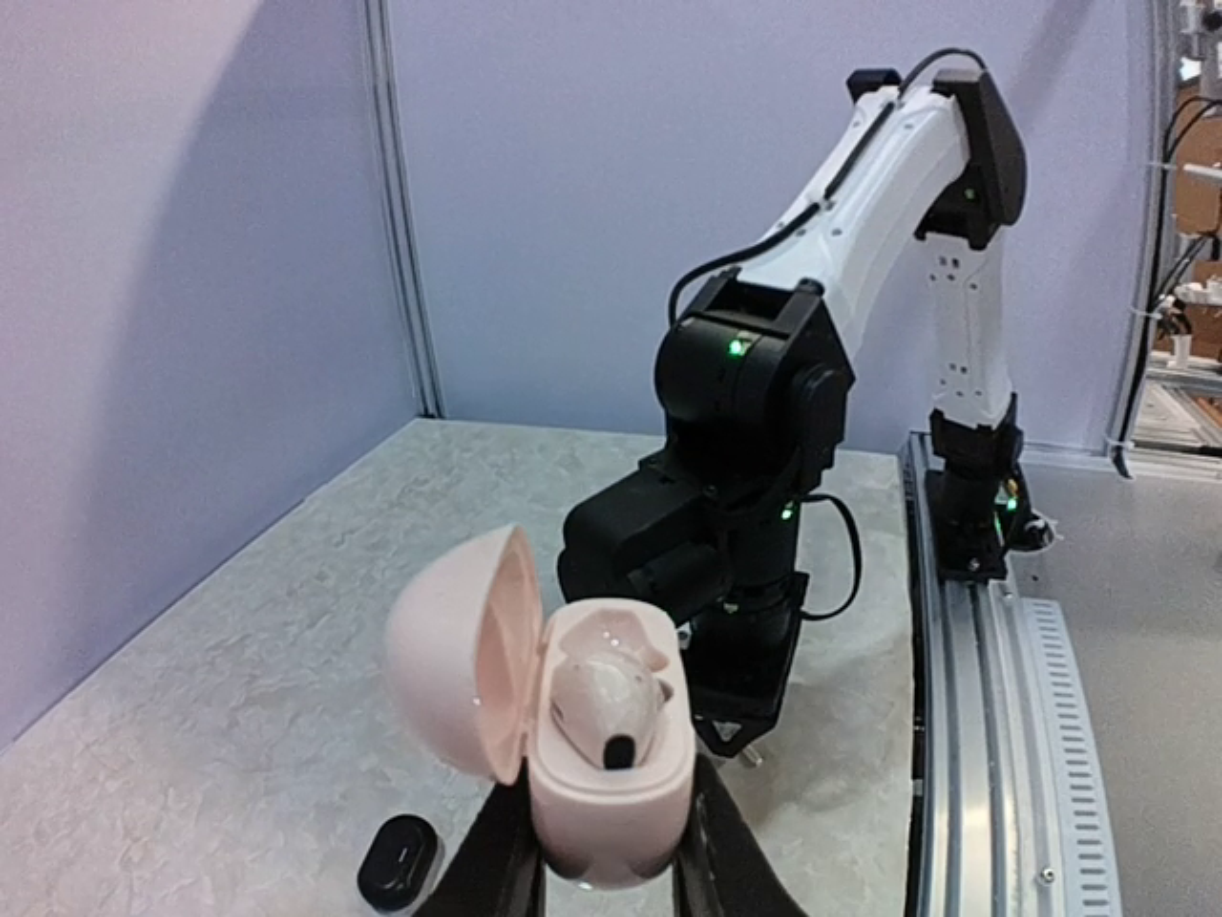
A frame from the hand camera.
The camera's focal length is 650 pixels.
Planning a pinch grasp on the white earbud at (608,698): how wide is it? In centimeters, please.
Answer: 1.3 centimeters
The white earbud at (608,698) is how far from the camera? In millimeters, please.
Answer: 70 millimeters
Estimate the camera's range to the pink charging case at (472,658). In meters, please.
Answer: 0.067 meters
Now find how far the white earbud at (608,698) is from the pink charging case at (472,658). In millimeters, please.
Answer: 16 millimeters
